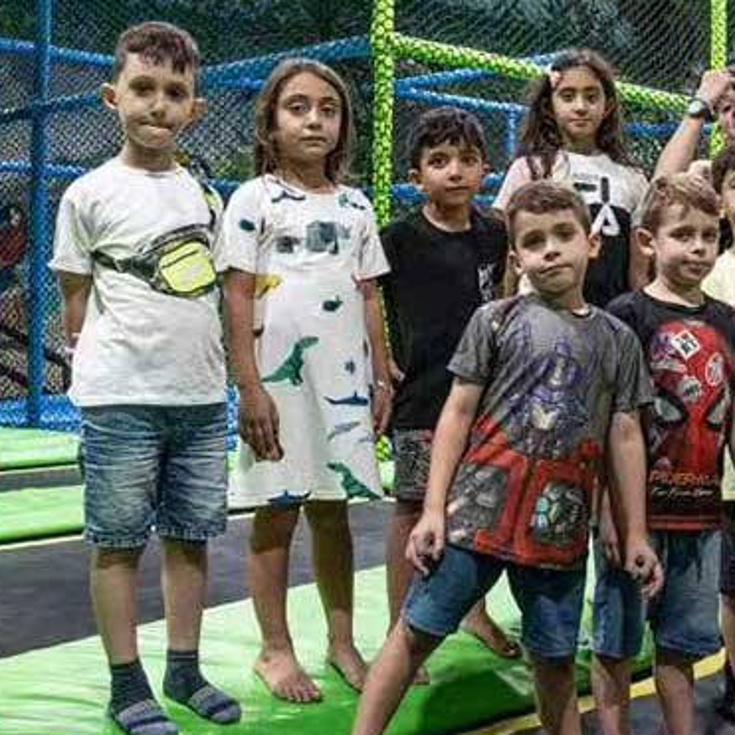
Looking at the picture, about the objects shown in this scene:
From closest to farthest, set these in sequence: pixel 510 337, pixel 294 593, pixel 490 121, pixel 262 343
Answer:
pixel 510 337, pixel 262 343, pixel 294 593, pixel 490 121

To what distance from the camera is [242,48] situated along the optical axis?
14.2m

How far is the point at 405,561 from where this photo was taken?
330cm

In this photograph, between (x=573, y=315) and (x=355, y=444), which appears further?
(x=355, y=444)

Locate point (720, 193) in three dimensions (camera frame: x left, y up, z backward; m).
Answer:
(-0.75, 0.37, -3.06)

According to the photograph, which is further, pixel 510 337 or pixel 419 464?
pixel 419 464

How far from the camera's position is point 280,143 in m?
3.03

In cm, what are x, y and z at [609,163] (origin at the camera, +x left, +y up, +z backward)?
(-55, 46, -328)

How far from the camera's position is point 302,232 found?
3.02 m

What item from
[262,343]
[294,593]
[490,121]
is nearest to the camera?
[262,343]

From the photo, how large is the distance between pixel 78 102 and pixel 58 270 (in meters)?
5.03

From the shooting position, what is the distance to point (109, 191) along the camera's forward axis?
113 inches

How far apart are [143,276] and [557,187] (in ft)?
2.76

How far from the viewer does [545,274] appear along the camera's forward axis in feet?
8.22

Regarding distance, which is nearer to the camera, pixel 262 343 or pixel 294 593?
pixel 262 343

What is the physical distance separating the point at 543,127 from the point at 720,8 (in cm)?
229

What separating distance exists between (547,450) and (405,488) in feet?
2.60

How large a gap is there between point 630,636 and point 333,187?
1.15m

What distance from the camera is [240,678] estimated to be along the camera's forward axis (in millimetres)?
3226

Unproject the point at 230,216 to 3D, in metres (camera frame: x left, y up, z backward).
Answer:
(0.27, 0.30, -2.96)

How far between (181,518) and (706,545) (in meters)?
1.02

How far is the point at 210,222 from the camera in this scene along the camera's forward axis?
2981 mm

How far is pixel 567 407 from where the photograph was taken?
8.14ft
